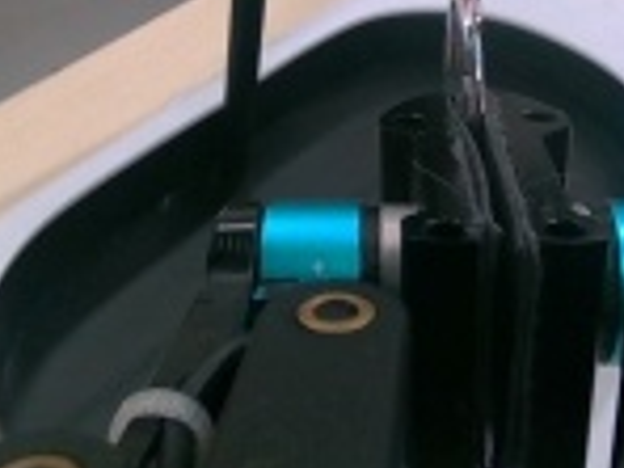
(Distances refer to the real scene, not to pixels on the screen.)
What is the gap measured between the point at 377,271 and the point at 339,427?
2.7 cm

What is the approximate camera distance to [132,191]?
33.1 centimetres

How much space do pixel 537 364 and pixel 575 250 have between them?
0.011 m

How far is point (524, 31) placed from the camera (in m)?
0.414

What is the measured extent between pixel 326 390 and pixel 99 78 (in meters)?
0.403

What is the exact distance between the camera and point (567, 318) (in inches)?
3.14

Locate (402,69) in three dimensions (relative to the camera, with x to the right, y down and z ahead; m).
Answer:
(0.044, -0.078, 0.429)

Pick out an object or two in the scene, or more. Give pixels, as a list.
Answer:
- small metal ring (461, 27)

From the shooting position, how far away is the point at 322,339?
0.071m

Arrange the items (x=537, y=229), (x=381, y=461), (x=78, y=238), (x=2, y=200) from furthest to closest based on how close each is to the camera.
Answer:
(x=2, y=200) > (x=78, y=238) > (x=537, y=229) > (x=381, y=461)

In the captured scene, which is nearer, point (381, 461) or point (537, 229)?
point (381, 461)

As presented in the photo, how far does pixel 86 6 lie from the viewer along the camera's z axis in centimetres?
165.0

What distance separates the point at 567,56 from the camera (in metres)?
0.407

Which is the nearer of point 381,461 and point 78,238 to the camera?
point 381,461

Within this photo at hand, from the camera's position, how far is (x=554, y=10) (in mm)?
499

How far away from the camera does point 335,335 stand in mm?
71

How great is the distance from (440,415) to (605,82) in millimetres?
343

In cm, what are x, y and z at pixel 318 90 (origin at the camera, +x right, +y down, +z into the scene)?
(0.4, -6.4, 40.2)
